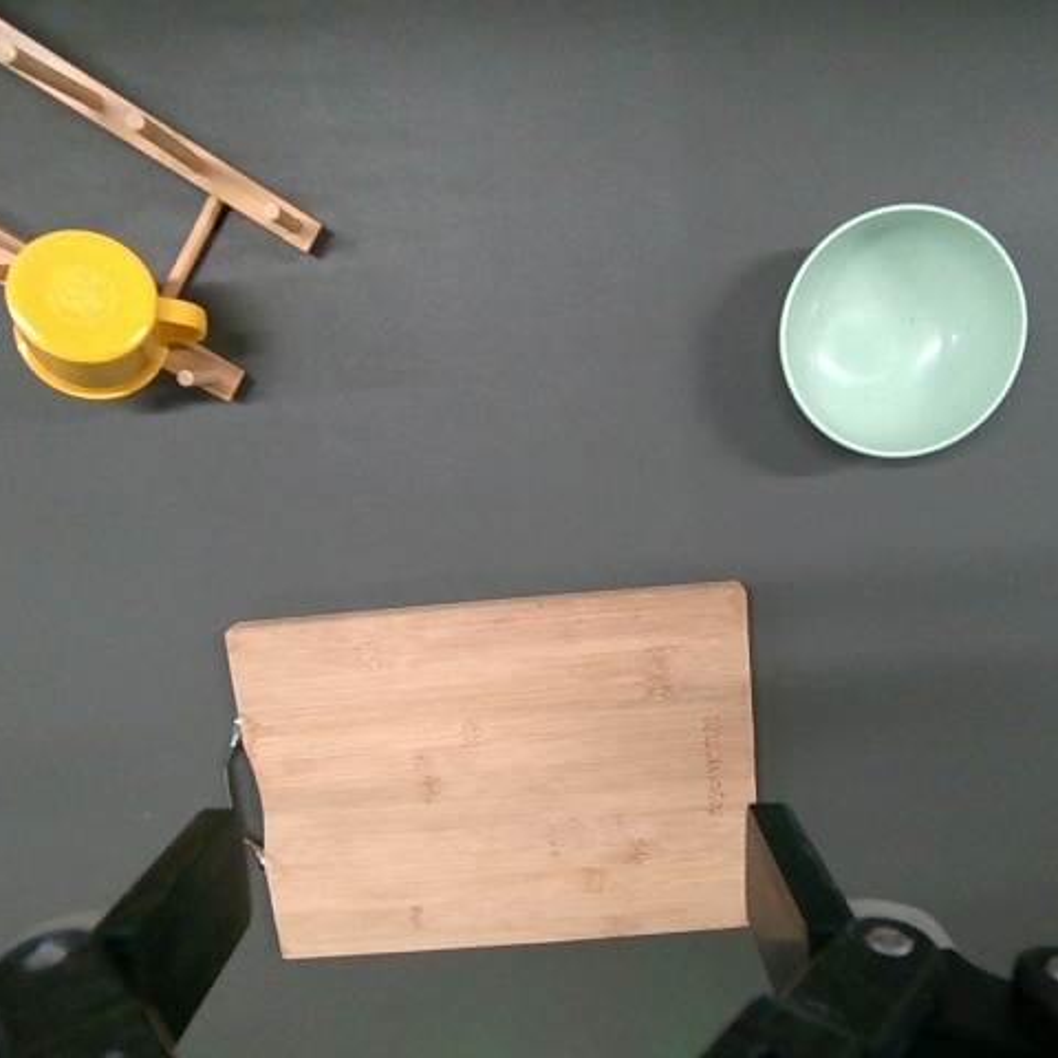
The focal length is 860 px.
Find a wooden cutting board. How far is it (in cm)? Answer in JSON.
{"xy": [519, 770], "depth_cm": 55.7}
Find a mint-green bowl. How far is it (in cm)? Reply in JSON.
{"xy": [907, 307], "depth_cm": 49.8}
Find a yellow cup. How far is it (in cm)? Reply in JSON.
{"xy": [93, 325], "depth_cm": 41.7}
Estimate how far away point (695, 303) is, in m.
0.51
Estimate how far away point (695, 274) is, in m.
0.51
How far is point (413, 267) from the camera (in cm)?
50.9
